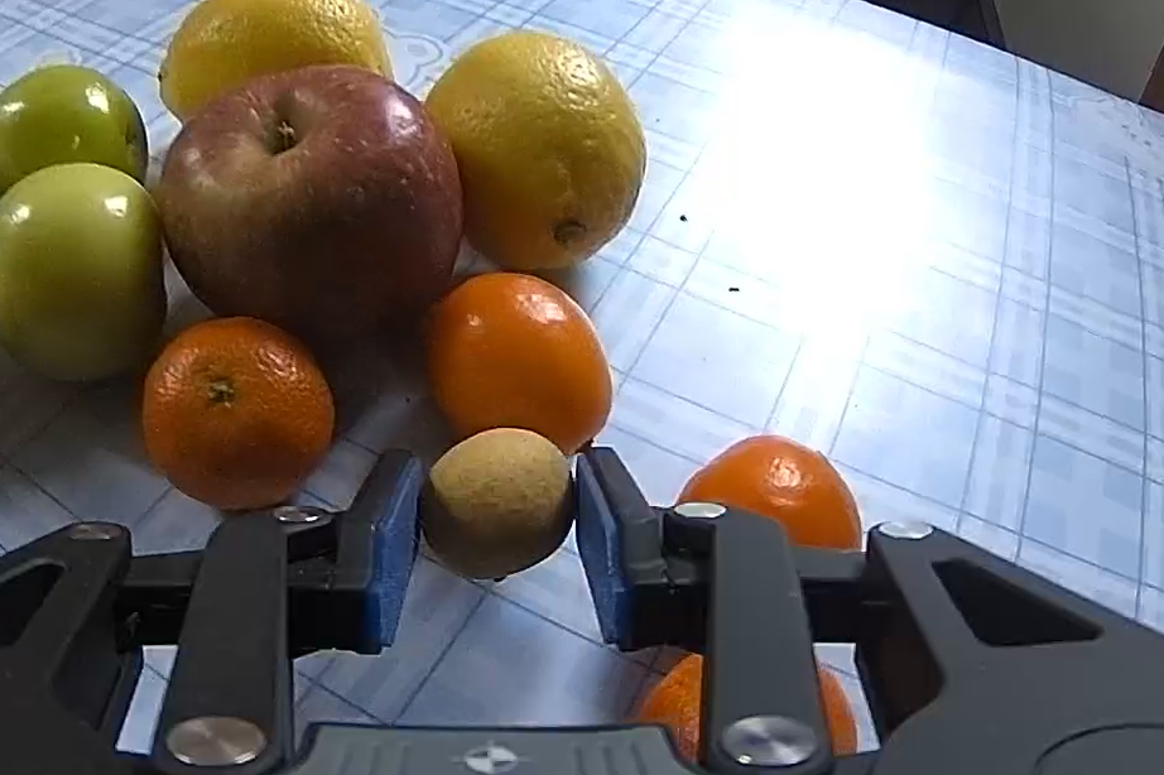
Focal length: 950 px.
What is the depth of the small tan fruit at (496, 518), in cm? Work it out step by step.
Real size ≈ 2.3 cm
Opposite edges: (496, 429), (496, 577)
Size in pixels = 577 - 429 = 148 px
Depth = focal length * real size / size in pixels = 950 * 2.3 / 148 = 14.8 cm
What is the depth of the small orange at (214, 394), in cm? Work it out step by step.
Real size ≈ 3.7 cm
Opposite edges: (161, 350), (307, 473)
Size in pixels = sqrt((307 - 161)^2 + (473 - 350)^2) = 191 px
Depth = focal length * real size / size in pixels = 950 * 3.7 / 191 = 18.4 cm
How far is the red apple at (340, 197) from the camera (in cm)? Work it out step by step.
Real size ≈ 6.2 cm
Opposite edges: (167, 241), (455, 169)
Size in pixels = sqrt((455 - 167)^2 + (241 - 169)^2) = 297 px
Depth = focal length * real size / size in pixels = 950 * 6.2 / 297 = 19.8 cm
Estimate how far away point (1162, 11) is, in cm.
89.0
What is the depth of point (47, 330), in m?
0.18
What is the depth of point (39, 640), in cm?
6.5
